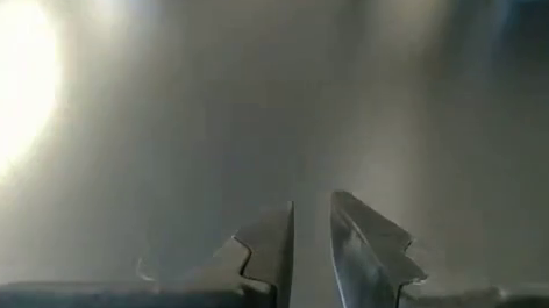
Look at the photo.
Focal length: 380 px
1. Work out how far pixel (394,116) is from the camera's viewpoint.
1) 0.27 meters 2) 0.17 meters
1
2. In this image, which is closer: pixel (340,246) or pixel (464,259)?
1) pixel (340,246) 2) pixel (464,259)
1
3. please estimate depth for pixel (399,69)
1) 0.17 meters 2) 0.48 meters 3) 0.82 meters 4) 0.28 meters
4
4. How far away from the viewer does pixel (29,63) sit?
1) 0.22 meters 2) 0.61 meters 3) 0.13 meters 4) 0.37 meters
4
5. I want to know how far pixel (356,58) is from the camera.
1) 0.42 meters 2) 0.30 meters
2
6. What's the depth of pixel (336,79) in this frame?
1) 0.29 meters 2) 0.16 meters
1
